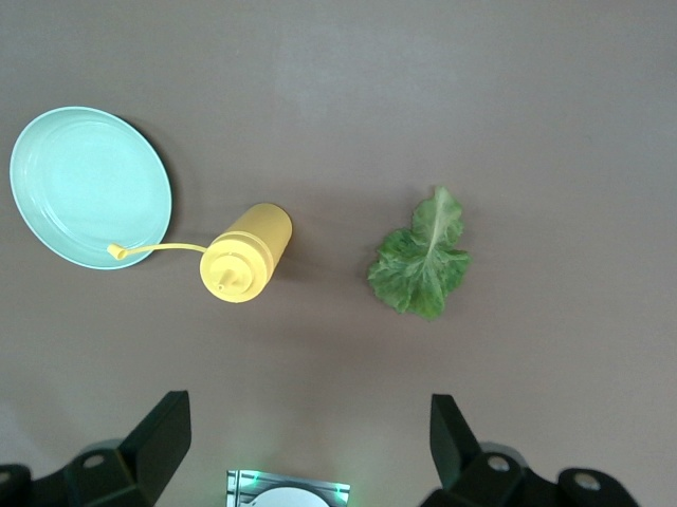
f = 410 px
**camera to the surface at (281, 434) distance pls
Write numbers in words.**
sixty-three centimetres

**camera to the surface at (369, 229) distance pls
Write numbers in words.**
fifty-two centimetres

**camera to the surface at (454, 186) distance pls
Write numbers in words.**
fifty centimetres

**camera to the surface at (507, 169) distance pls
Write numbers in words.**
forty-nine centimetres

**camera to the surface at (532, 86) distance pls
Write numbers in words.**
forty-six centimetres

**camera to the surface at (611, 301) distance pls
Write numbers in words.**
fifty-three centimetres

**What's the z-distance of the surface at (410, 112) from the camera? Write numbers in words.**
forty-seven centimetres

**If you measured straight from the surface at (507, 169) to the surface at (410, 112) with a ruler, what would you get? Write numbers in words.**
thirteen centimetres

